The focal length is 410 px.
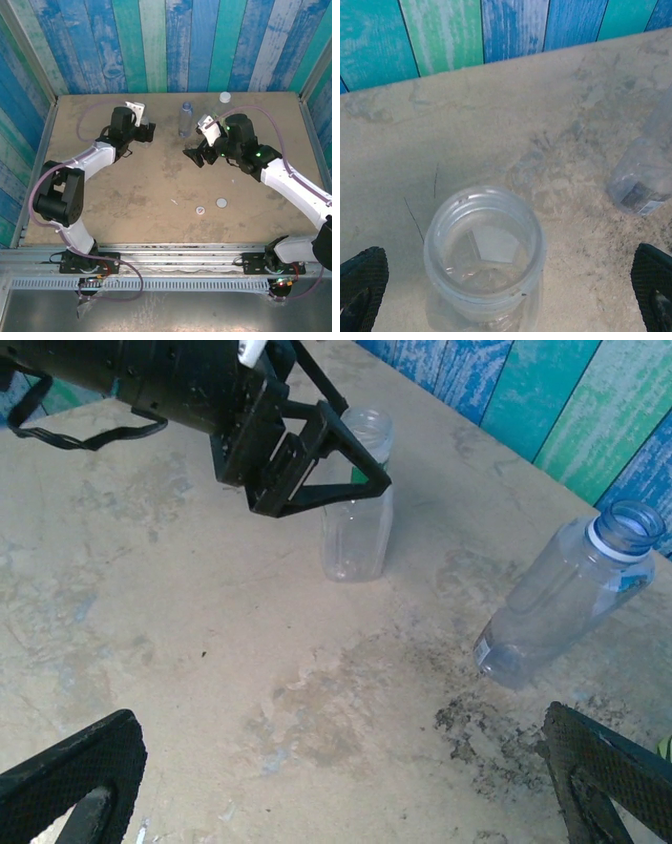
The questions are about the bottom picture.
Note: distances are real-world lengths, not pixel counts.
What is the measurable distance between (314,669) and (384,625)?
77 millimetres

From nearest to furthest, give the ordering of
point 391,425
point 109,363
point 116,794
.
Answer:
point 116,794 → point 109,363 → point 391,425

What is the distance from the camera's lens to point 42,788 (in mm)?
65

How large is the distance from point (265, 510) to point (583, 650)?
31.5 cm

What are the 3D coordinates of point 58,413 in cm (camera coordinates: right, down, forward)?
(-36.6, -23.2, 53.8)

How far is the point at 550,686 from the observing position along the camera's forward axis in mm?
350

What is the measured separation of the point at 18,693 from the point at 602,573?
425 millimetres

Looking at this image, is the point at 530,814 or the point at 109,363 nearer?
the point at 109,363

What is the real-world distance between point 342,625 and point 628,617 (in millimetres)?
277

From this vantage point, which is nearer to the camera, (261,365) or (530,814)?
(261,365)

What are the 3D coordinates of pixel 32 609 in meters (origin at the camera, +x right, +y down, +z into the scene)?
(-0.277, 0.018, 0.372)

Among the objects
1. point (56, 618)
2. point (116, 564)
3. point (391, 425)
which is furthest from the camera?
point (116, 564)

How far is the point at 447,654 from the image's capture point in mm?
363

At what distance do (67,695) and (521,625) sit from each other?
35.2 centimetres

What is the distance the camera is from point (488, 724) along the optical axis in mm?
330

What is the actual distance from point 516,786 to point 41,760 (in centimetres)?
32.1

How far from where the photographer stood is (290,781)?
0.985 feet

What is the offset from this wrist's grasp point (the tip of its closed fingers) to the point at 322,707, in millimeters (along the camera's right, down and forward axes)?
(-12, 62, 237)

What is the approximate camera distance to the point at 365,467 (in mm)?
240

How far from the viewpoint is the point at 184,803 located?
0.949ft

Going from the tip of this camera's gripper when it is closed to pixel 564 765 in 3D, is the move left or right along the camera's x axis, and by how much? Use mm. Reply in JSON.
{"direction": "right", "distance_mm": 47}

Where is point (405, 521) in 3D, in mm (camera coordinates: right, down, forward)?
(75, -75, 453)

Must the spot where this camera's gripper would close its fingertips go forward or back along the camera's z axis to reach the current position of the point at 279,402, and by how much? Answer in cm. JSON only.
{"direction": "forward", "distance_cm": 10.3}

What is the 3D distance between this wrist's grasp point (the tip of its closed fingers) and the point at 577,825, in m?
0.051

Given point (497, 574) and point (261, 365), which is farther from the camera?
point (497, 574)

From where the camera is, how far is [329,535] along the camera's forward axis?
355mm

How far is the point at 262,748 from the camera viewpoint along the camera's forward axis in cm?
31.2
